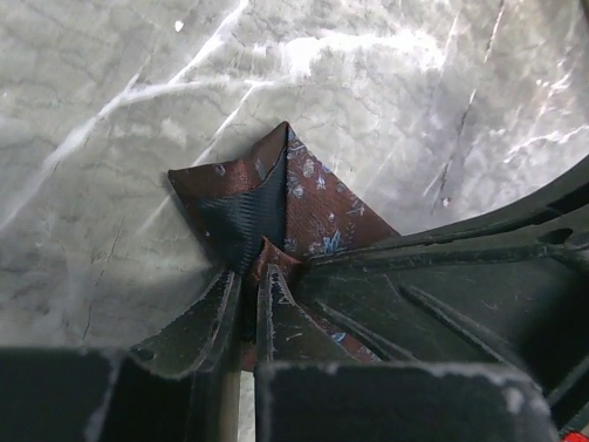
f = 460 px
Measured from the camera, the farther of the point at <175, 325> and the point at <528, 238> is the point at <528, 238>.
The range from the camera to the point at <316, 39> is sixteen centimetres.
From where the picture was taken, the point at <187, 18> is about thirteen centimetres away.
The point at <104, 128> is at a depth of twelve centimetres.
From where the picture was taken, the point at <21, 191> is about eleven centimetres away.
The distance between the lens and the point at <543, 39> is twenty-nine centimetres.
